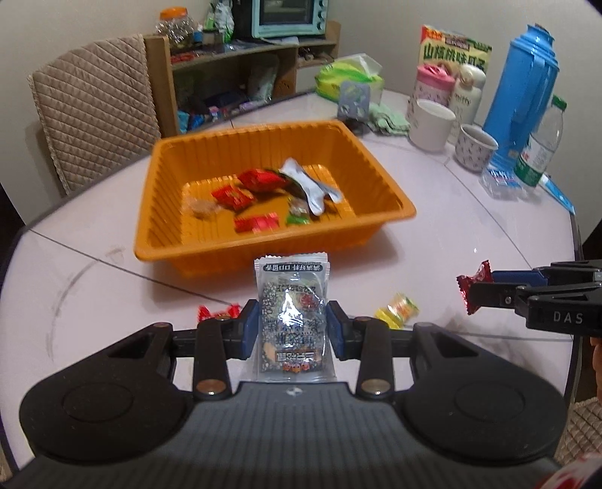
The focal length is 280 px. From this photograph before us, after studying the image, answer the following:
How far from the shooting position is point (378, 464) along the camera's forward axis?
36 mm

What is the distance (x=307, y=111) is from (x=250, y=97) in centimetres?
82.4

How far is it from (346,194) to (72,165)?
94.9 centimetres

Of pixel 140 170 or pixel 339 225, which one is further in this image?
pixel 140 170

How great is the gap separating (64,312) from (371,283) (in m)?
0.35

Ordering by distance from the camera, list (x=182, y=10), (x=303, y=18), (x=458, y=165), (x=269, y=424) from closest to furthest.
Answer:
(x=269, y=424) → (x=458, y=165) → (x=182, y=10) → (x=303, y=18)

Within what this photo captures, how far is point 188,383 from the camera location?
0.686 ft

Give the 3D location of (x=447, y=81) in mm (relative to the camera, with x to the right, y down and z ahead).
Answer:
(333, -338, 472)

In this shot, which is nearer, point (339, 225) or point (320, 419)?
point (320, 419)

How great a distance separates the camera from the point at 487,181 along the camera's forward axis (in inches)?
16.82

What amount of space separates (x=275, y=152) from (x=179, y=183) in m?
0.14

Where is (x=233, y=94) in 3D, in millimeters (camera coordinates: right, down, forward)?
(-292, -693, 1213)

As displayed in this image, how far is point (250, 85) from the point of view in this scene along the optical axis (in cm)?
124.5

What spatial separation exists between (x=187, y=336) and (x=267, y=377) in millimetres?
61

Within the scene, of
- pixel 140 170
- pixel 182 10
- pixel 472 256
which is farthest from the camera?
pixel 182 10

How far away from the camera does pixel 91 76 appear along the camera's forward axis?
25.03 inches

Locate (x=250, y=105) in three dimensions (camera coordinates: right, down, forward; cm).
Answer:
(-19.8, -60.2, 117.2)

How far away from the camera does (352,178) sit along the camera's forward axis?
0.36 metres

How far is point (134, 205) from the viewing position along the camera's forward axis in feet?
1.16

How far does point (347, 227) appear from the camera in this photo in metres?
0.25

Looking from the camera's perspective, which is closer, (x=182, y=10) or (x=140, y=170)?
(x=140, y=170)

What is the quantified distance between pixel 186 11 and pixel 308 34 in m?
0.62

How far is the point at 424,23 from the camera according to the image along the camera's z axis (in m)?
0.83
